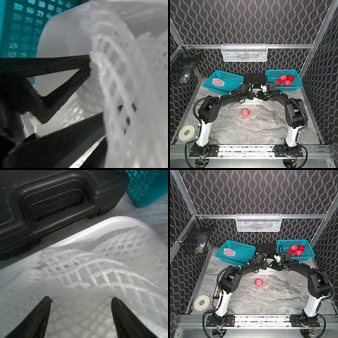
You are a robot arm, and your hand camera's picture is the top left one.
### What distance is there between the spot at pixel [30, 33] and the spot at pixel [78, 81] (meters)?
0.103 m.

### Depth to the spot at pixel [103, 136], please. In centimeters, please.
9.9 cm.

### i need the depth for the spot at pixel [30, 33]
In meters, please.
0.222 m.

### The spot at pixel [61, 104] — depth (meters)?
0.160 m.

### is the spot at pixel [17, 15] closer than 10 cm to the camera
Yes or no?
No.

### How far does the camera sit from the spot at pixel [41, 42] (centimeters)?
20.3 cm.

